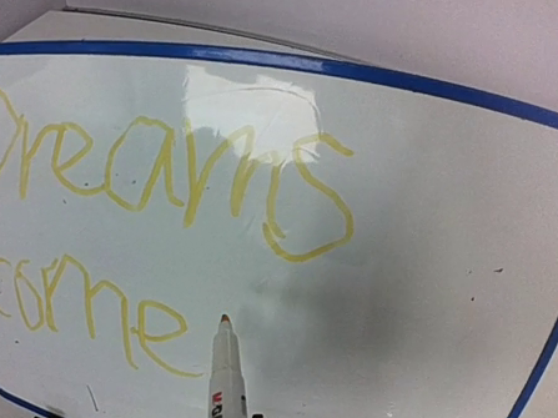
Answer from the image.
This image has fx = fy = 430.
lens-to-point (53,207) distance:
176 mm
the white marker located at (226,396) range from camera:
103 mm
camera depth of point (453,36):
469 mm
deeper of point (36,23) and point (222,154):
point (36,23)
